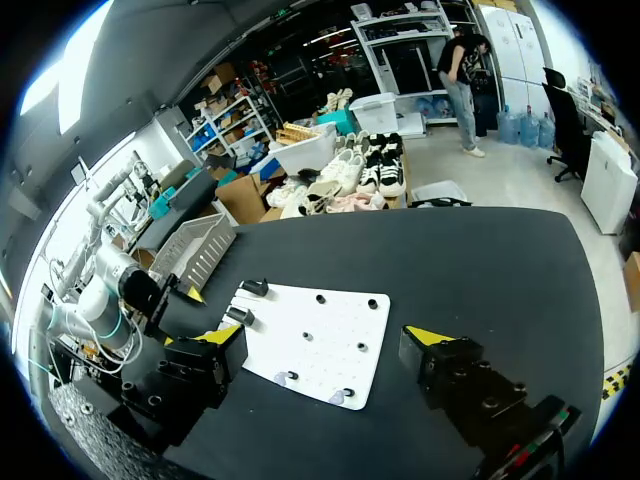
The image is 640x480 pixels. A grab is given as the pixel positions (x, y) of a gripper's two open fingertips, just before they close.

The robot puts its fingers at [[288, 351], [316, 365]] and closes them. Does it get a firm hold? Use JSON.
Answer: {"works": false, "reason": "misses"}

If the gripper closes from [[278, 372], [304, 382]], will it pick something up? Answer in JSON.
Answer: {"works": true}

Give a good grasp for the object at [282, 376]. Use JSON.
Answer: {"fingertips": [[274, 373], [308, 382]]}

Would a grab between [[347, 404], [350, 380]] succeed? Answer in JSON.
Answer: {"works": true}

